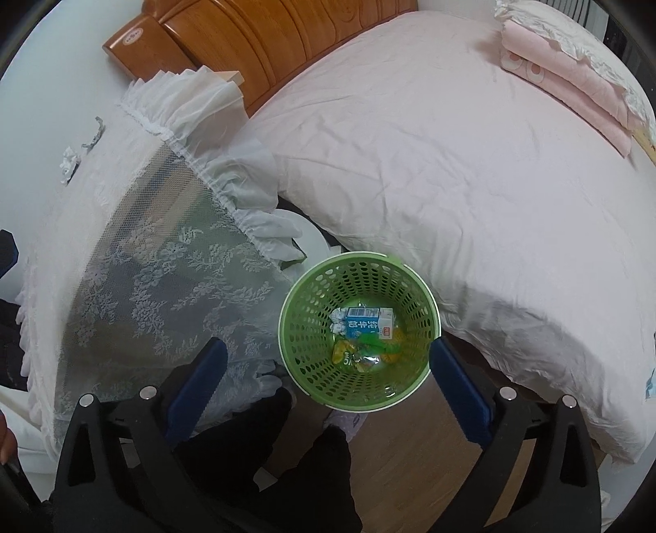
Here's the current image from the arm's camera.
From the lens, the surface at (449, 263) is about 42.1 cm away.
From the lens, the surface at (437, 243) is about 43.3 cm away.
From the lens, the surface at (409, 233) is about 45.5 cm away.
